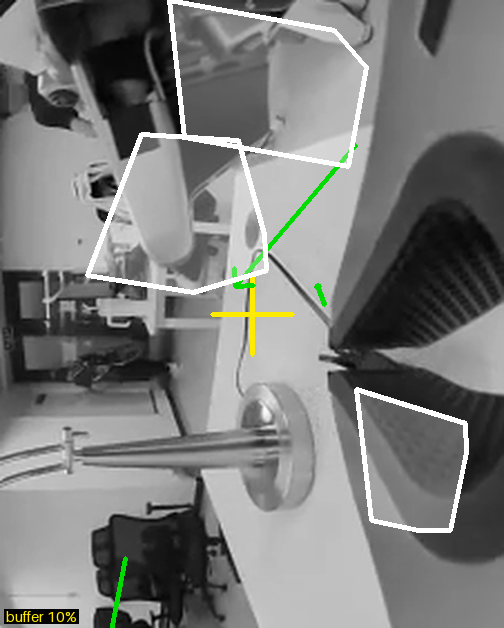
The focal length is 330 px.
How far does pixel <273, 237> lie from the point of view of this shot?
1.4 ft.
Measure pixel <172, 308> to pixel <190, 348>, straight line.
2.2 ft.
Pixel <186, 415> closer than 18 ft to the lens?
Yes.
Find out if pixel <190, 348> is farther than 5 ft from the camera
Yes.
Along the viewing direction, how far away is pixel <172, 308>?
13.9 ft.
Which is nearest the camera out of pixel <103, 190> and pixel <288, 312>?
Pixel <288, 312>.
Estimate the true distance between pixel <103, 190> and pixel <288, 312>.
5.7 ft.
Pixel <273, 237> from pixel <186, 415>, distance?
12.6 ft.
